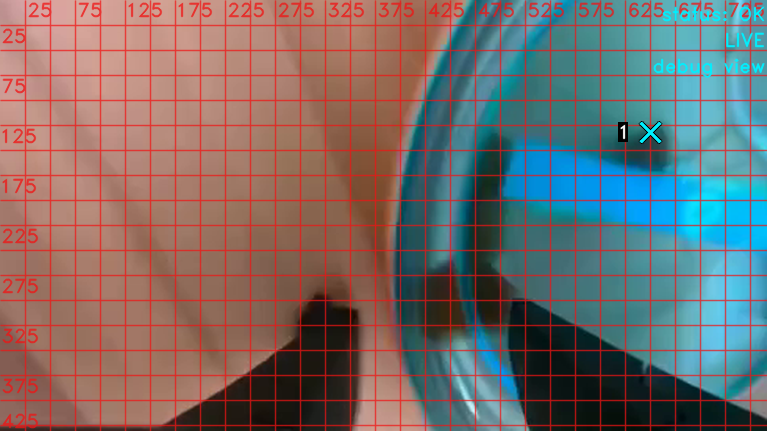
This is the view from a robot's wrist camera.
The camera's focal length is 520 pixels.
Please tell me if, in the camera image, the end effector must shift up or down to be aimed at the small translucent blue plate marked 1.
up
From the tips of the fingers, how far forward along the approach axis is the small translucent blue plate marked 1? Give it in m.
0.018 m
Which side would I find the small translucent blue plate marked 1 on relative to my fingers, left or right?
right
